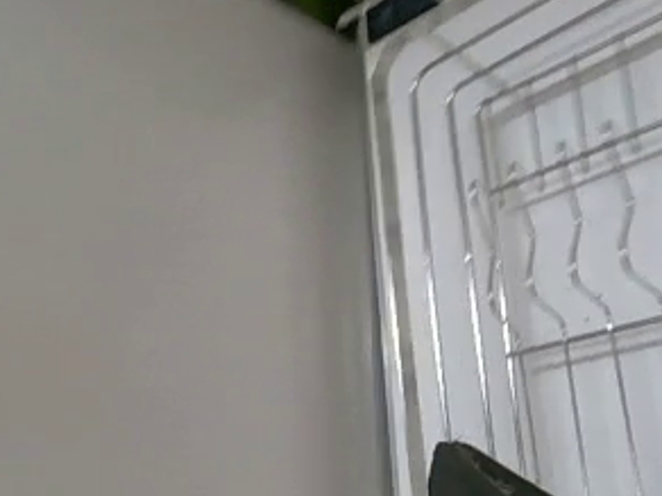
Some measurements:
[request] Is point (565, 306) set back farther from the camera than point (264, 44)?
1) Yes 2) No
[reply] 2)
[request] How far from the camera would you say point (189, 272) is?
1) 61.0 centimetres 2) 30.8 centimetres
[reply] 1)
[request] what depth is point (354, 445) at
1) 36.8 centimetres 2) 19.8 centimetres 3) 68.4 centimetres
[reply] 3)
[request] Given 100 centimetres, is point (128, 155) nearer the camera than that?
1) Yes 2) No
[reply] 1)
